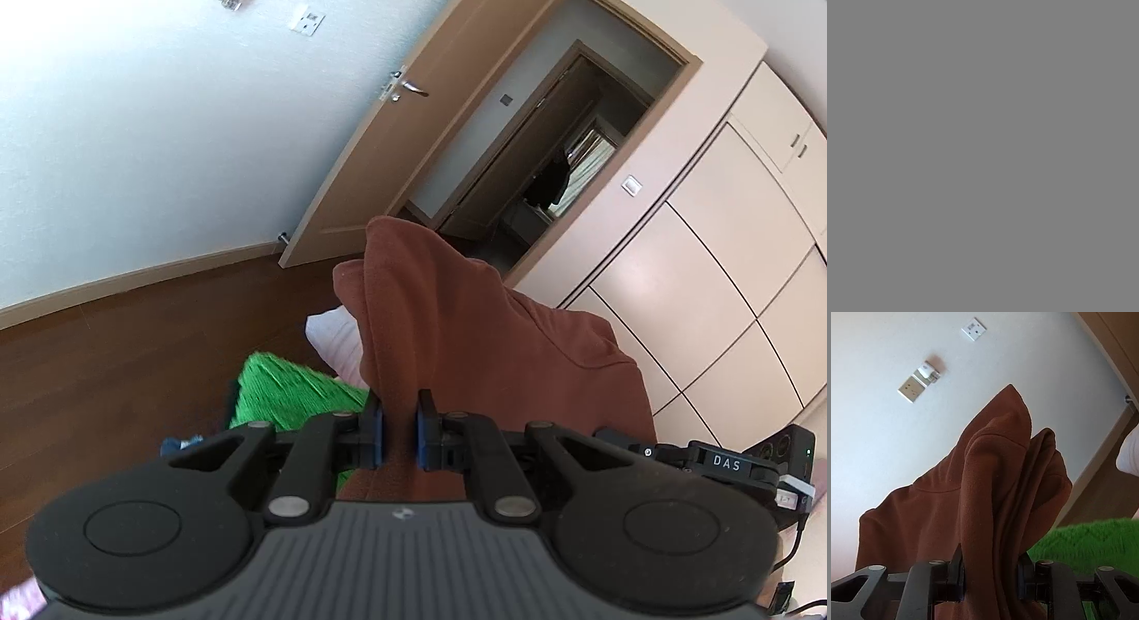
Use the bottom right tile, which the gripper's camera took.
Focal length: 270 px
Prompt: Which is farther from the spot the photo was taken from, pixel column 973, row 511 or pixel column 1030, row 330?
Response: Pixel column 1030, row 330

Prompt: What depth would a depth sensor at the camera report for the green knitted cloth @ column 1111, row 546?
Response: 9.4 inches

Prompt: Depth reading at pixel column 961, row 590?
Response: 3.6 inches

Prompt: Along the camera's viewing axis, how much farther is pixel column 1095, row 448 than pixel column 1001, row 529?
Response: 51.8 inches

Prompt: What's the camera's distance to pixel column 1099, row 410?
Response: 54.3 inches

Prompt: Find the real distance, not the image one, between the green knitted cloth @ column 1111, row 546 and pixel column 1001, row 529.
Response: 6.9 inches

